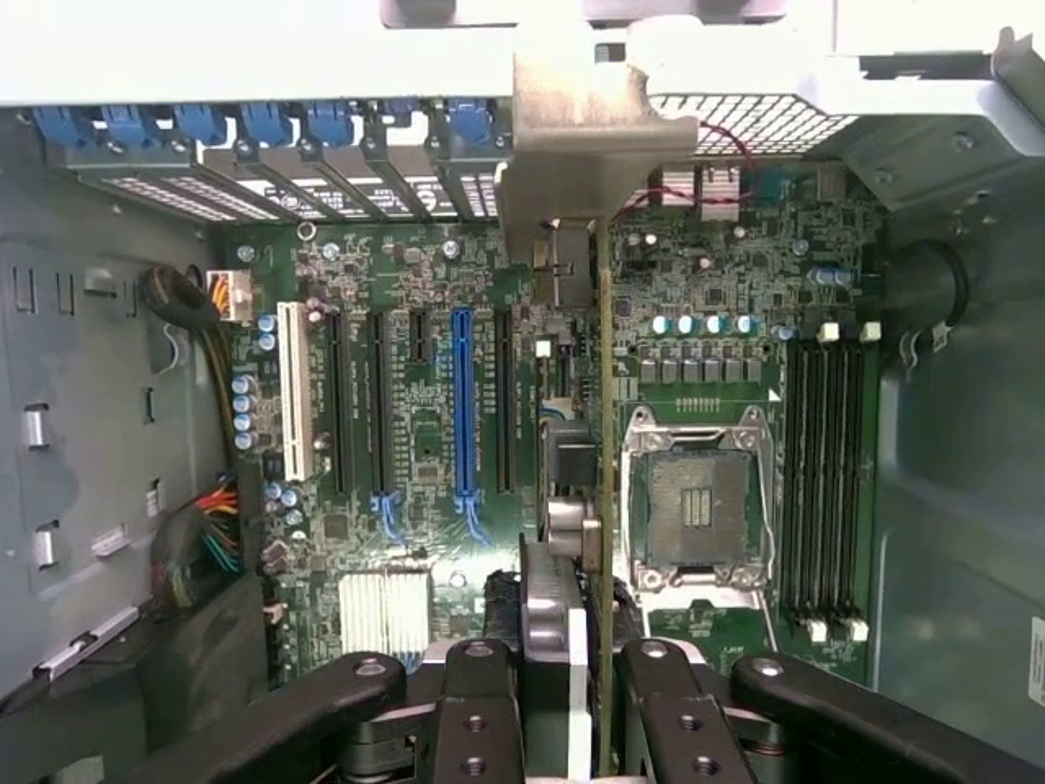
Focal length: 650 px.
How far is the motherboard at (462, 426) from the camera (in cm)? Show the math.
Physical size ~ 31.6 cm
Edges: (237, 426), (874, 426)
Size in the image = 874 - 237 = 637 px
Depth = focal length * physical size / size in the image = 650 * 31.6 / 637 = 32.2 cm
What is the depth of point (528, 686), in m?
0.108
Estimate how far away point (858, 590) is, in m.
0.326
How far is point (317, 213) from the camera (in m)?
0.294
